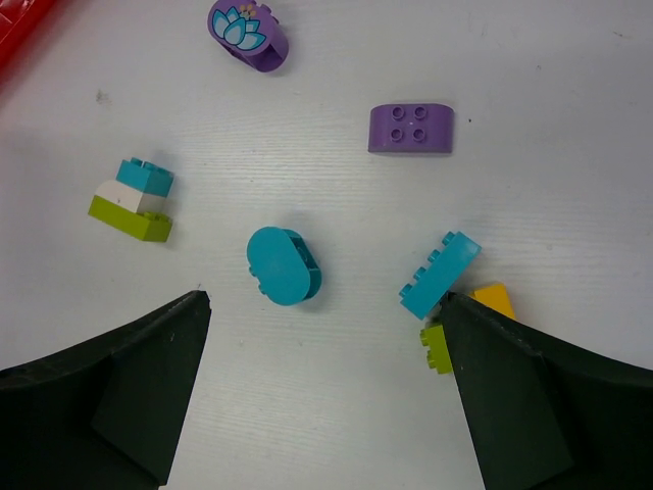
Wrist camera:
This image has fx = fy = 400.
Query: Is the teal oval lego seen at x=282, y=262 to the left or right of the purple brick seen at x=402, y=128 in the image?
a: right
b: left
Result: b
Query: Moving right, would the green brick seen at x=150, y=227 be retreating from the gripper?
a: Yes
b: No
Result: b
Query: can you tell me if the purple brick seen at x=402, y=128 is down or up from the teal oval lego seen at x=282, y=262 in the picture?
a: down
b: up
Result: b
